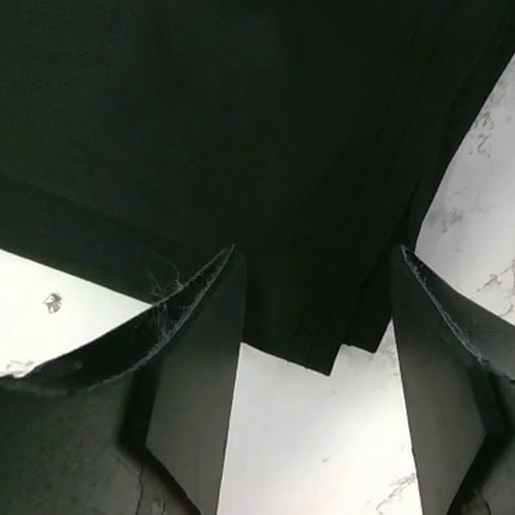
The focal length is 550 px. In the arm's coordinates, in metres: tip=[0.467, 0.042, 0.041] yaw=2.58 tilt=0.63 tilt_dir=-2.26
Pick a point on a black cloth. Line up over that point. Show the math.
Black cloth: at (200, 51)
Spot straight below the gripper: (310, 236)
Error right in the image ≈ -0.031 m
Error up in the image ≈ 0.056 m
Image right, in the arm's axes = (cos(yaw), sin(yaw)) = (cos(2.58), sin(2.58)) = (-0.846, 0.533)
Image up, in the arm's axes = (-sin(yaw), cos(yaw)) = (-0.533, -0.846)
Move = error right × image right + error up × image up = -0.031 × (-0.846, 0.533) + 0.056 × (-0.533, -0.846) = (-0.004, -0.064) m
Goal = tip + move = (0.467, 0.042) + (-0.004, -0.064) = (0.463, -0.022) m
Distance to move = √((-0.004)² + (-0.064)²) = 0.064 m
Lined up already (within 0.02 m)? 0.064 ≥ 0.02, so no
